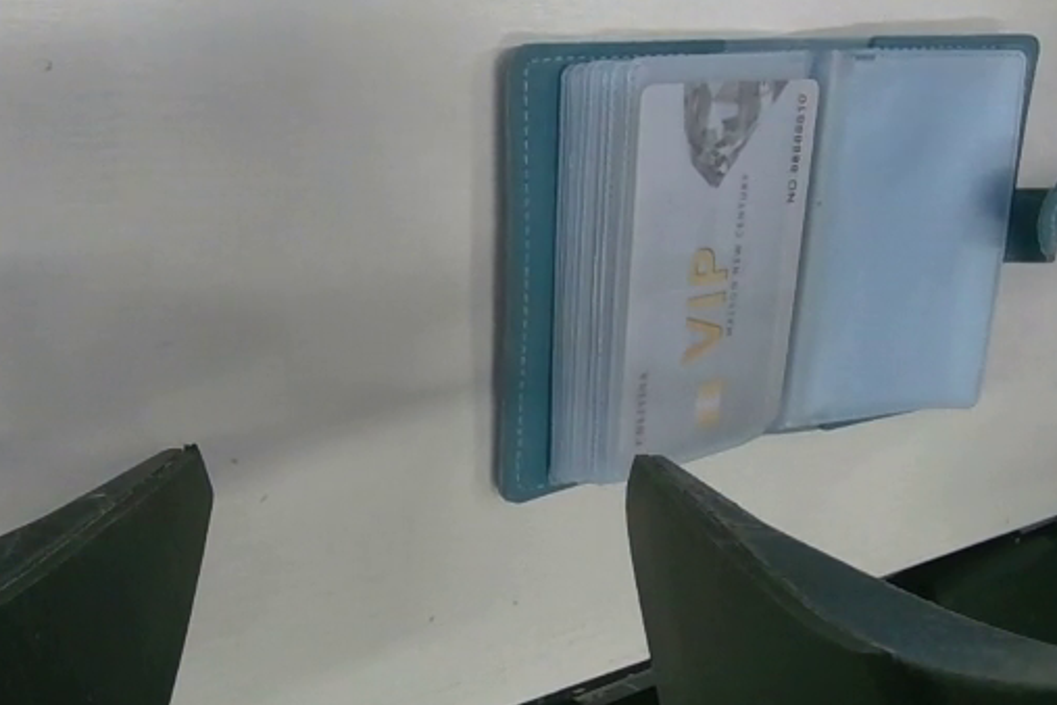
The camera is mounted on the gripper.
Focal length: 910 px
the silvery credit card at (726, 132) longest visible dimension: 3.4 inches
the silvery credit card at (726, 132) depth from viewpoint: 7.7 inches
